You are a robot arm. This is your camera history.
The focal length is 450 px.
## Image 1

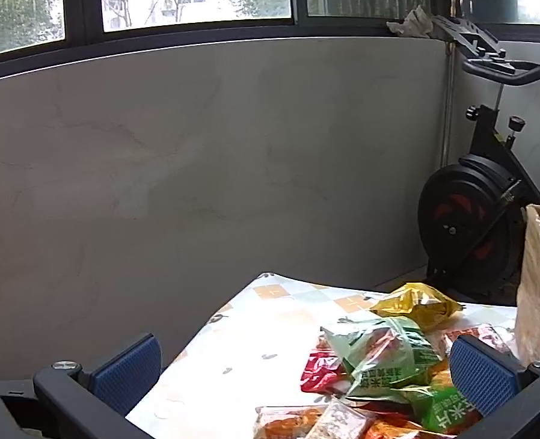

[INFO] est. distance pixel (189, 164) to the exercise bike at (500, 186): 0.98 m.
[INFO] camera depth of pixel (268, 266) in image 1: 1.53 m.
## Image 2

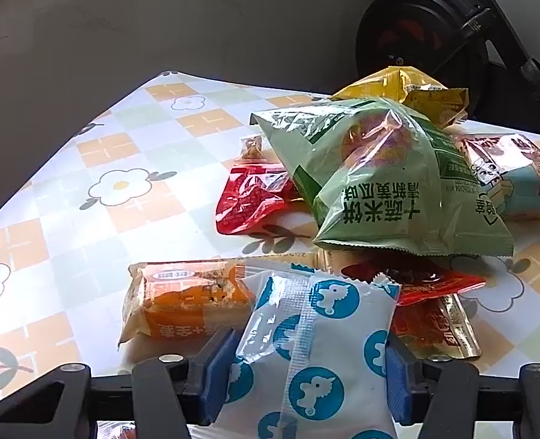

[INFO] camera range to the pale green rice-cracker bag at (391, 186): 0.26 m.
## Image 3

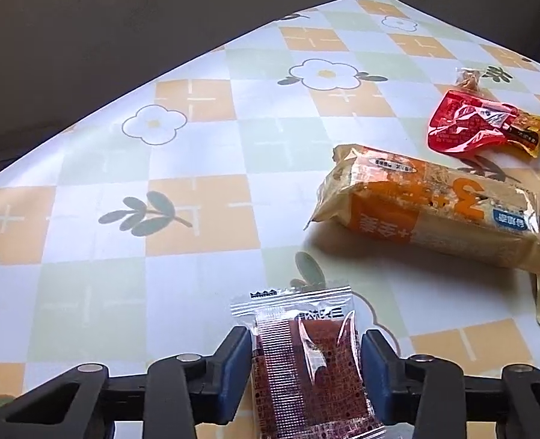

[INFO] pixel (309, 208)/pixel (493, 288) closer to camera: Pixel (493, 288).
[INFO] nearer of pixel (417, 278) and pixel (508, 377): Pixel (508, 377).
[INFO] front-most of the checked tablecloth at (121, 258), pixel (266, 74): The checked tablecloth at (121, 258).
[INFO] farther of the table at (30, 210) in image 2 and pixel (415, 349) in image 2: The table at (30, 210) in image 2.
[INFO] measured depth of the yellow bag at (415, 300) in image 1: 0.64 m.
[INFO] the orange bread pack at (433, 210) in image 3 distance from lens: 0.20 m.
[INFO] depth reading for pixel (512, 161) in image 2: 0.32 m.
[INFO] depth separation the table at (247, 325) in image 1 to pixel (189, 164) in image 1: 0.55 m.
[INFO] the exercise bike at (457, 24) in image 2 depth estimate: 1.08 m.
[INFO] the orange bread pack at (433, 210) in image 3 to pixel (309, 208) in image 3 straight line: 0.07 m.
